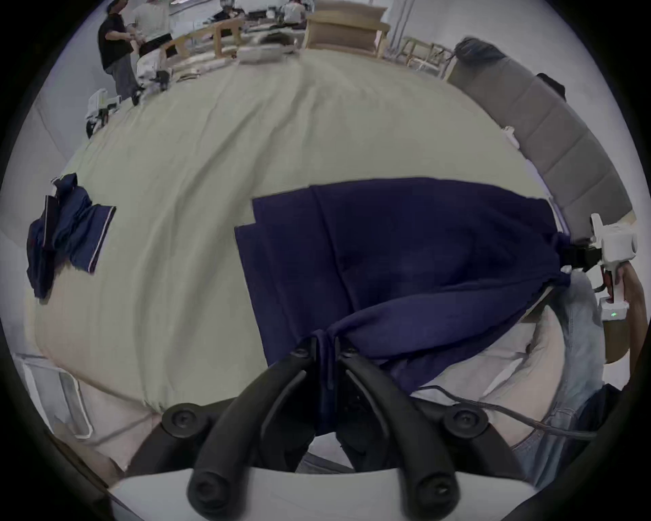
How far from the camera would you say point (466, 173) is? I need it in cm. Approximately 25 cm
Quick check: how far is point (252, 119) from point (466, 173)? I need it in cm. Approximately 36 cm
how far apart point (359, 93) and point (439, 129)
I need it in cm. Approximately 18 cm
